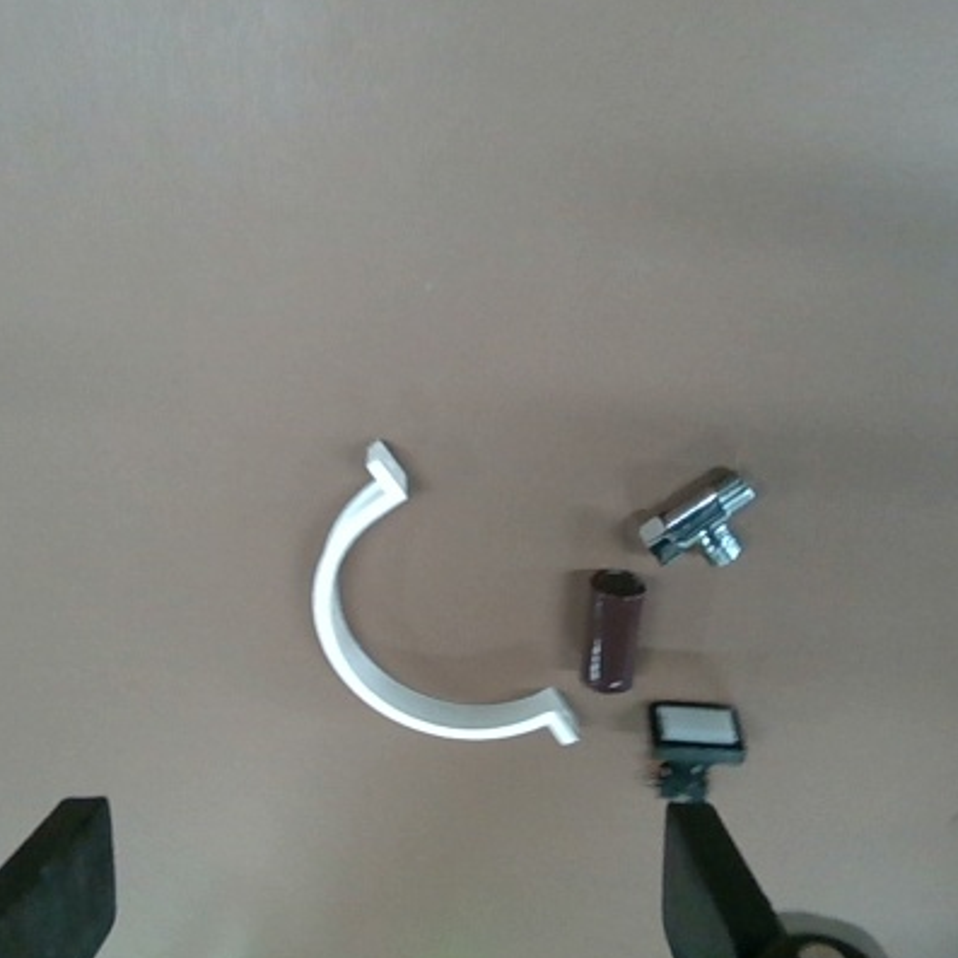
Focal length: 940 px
Prompt: Quick one: fingertip distance to the silver fitting seen at 693,524 in centimetres?
Response: 33.8 centimetres

Prompt: How far is the white curved clip seen at 435,717 displaced sideways from the gripper fingers in centimetres?
Response: 0.3 centimetres right

Prompt: From the tips of the fingers, how far forward along the approach axis is the white curved clip seen at 435,717 in centimetres?
Response: 35.7 centimetres

